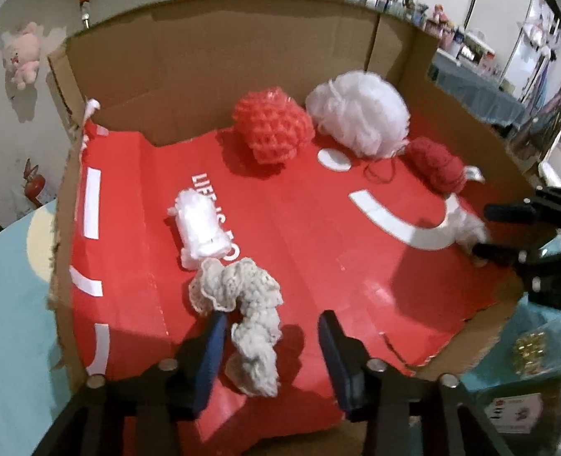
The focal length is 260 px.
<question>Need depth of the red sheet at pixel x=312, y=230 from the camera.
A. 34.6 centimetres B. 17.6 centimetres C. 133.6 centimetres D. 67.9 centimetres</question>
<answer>B. 17.6 centimetres</answer>
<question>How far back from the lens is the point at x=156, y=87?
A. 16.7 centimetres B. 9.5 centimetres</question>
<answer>A. 16.7 centimetres</answer>
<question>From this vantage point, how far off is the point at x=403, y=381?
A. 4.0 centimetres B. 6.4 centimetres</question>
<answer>B. 6.4 centimetres</answer>
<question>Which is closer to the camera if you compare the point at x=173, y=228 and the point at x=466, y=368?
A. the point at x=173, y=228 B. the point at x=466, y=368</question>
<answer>B. the point at x=466, y=368</answer>
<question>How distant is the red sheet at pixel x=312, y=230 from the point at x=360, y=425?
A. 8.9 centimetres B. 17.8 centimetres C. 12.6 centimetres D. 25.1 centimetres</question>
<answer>C. 12.6 centimetres</answer>
